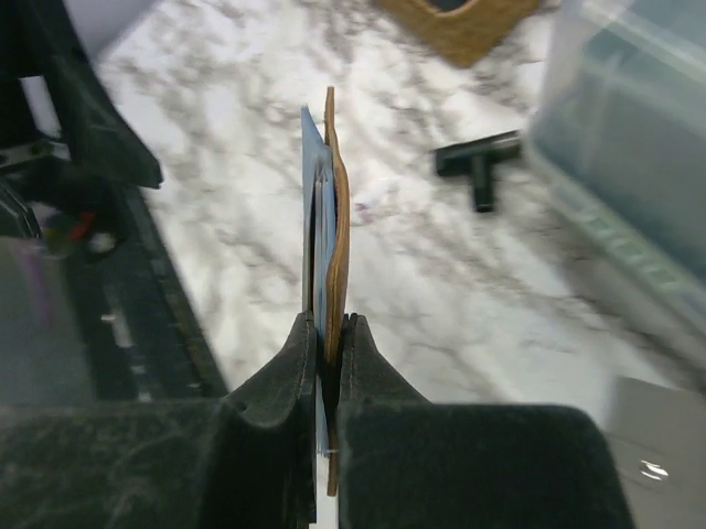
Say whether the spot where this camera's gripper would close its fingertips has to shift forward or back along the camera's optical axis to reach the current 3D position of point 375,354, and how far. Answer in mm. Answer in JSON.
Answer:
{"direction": "back", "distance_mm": 45}

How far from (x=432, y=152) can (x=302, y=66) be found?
0.22 metres

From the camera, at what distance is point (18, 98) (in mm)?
251

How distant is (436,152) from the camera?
1.253 feet

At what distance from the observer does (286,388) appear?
0.277 ft

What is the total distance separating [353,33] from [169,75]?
28.6 cm

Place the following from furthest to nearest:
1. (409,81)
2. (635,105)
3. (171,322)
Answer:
(171,322) > (409,81) > (635,105)

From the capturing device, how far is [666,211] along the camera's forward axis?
0.19 meters

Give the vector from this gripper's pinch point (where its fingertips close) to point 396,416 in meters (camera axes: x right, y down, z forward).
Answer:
(0.009, -0.008, -0.116)

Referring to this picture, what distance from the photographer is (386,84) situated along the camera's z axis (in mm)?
448

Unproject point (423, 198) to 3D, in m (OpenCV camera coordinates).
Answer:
(0.061, -0.063, 0.397)

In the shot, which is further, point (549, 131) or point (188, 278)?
point (188, 278)

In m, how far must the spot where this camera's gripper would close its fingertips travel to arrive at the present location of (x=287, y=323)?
0.28

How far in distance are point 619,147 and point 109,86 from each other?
0.72 metres

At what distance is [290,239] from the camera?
1.454 feet

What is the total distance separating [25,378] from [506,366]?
1.924 ft

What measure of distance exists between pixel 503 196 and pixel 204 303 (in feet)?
1.06

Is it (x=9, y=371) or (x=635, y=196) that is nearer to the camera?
(x=635, y=196)

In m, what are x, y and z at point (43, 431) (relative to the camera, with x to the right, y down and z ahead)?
(-0.024, 0.013, 0.033)

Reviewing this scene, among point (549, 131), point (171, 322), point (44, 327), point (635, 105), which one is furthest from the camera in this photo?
point (44, 327)

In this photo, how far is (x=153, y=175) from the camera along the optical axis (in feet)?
0.77

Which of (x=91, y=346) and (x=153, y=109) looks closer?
(x=91, y=346)

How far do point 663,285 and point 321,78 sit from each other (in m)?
0.40

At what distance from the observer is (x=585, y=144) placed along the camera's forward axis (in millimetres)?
213

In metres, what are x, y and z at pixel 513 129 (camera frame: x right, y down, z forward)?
(0.138, -0.122, 0.380)

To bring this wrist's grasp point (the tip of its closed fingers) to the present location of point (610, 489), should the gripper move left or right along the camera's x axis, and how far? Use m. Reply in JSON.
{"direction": "right", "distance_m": 0.023}

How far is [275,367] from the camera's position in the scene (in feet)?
0.32
